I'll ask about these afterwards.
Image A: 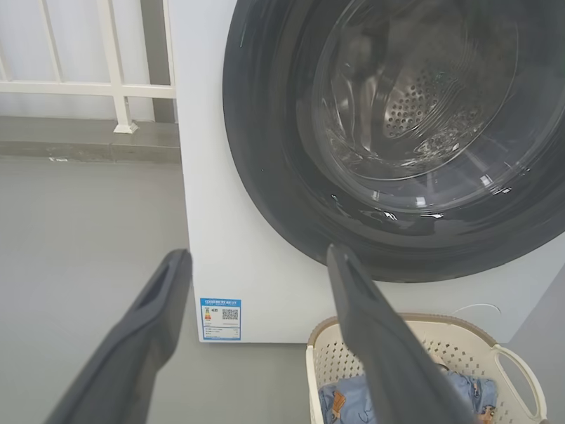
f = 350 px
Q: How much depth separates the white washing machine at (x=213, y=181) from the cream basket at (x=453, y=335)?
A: 129 millimetres.
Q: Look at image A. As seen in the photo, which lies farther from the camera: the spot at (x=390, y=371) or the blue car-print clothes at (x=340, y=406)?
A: The blue car-print clothes at (x=340, y=406).
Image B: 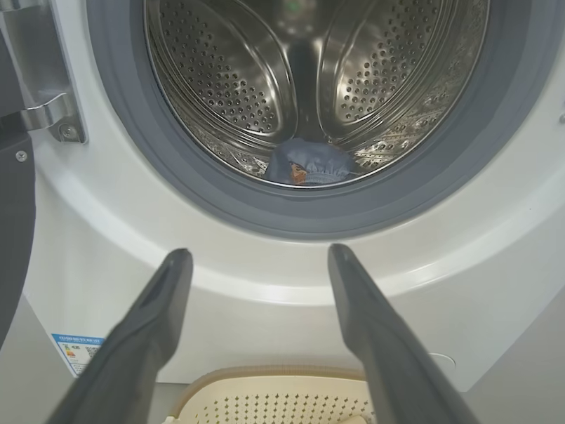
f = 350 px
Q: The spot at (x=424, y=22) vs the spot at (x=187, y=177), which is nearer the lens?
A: The spot at (x=187, y=177).
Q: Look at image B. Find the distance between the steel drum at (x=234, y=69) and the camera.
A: 527 millimetres.
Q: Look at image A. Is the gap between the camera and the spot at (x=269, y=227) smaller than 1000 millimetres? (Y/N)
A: Y.
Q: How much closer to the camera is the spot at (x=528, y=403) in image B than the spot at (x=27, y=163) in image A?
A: 574 millimetres.
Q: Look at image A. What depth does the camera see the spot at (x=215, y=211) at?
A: 456 millimetres.
